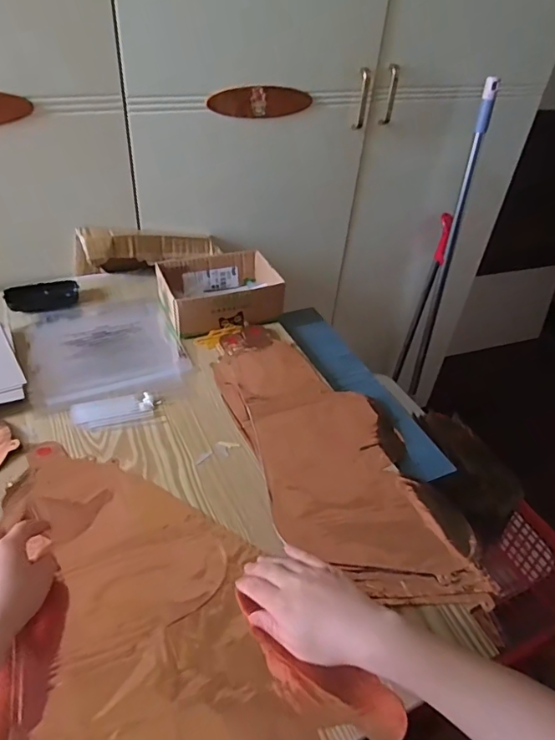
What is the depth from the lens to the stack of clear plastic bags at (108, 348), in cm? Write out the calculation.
Edge pixels: (29, 387), (191, 363)
Real size parallel to the image plane ≈ 24.7 cm
Size in the image = √((191 - 29)² + (387 - 363)²) = 164 px
Focal length ≈ 500 px
Distance = focal length × real size / size in the image = 500 × 24.7 / 164 = 75.3 cm
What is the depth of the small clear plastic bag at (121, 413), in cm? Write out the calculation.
Edge pixels: (71, 419), (161, 402)
Real size parallel to the image plane ≈ 11.8 cm
Size in the image = √((161 - 71)² + (419 - 402)²) = 92 px
Distance = focal length × real size / size in the image = 500 × 11.8 / 92 = 64.1 cm
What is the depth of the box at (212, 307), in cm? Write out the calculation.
Edge pixels: (159, 299), (285, 282)
Real size parallel to the image plane ≈ 20.6 cm
Size in the image = √((285 - 159)² + (299 - 282)²) = 127 px
Distance = focal length × real size / size in the image = 500 × 20.6 / 127 = 81.1 cm
